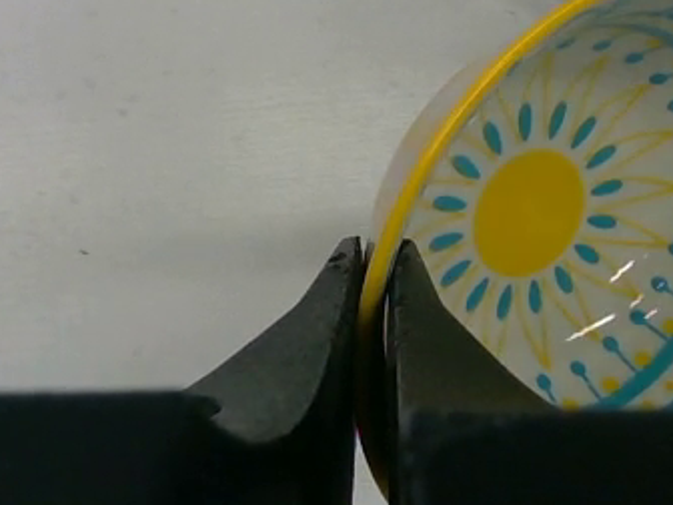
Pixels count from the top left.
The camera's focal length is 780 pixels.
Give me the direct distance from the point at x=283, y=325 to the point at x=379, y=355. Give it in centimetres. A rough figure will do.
Approx. 2 centimetres
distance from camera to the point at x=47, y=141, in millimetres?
Approx. 334 millimetres
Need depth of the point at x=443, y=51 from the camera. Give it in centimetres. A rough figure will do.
Approx. 36 centimetres
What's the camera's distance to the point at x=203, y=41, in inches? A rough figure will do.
Approx. 13 inches
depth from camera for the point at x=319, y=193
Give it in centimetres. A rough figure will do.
Approx. 35 centimetres
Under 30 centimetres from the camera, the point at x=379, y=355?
Yes
